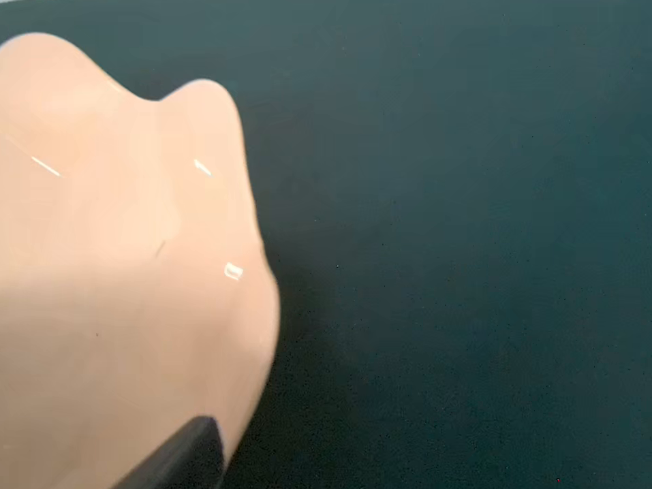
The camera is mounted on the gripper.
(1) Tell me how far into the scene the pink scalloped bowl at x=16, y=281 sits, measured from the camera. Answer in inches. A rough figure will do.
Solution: 9 inches
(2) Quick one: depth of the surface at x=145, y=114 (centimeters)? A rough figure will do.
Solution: 22 centimeters
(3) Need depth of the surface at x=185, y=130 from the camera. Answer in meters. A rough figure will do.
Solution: 0.21 meters
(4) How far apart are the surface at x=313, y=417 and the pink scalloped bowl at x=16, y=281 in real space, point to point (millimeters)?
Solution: 140 millimeters
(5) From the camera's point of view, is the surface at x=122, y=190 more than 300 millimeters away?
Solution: no
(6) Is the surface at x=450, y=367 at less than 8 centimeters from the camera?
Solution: no
